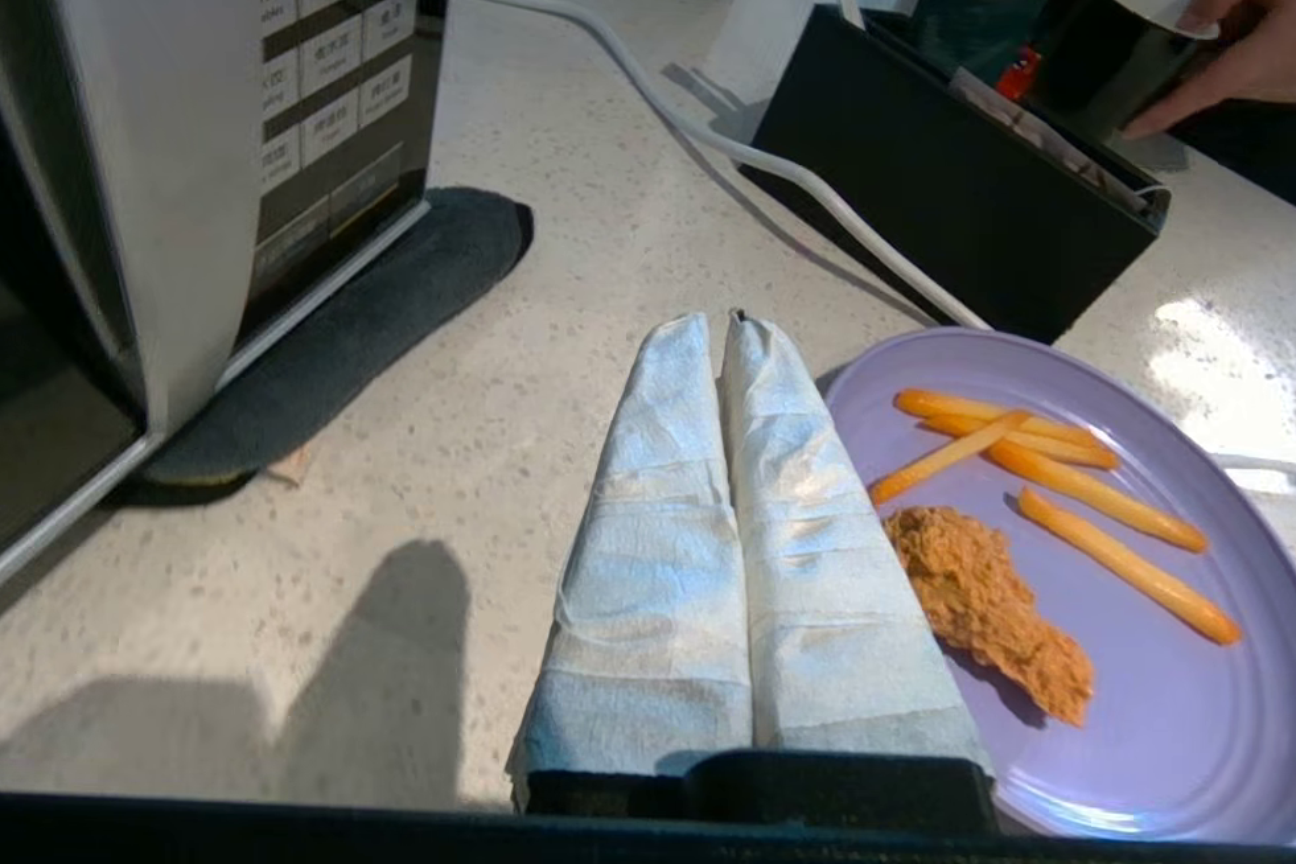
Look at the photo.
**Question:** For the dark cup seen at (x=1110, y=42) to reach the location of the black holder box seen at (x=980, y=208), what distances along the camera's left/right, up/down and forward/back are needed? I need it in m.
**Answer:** 0.101 meters to the left; 0.104 meters down; 0.079 meters back

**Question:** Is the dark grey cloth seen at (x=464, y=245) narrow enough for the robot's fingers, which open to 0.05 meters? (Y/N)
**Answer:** Y

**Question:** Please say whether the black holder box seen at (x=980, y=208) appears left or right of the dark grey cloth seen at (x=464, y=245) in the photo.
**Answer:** Right

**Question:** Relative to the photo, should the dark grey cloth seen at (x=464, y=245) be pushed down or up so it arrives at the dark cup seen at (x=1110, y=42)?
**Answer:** Up

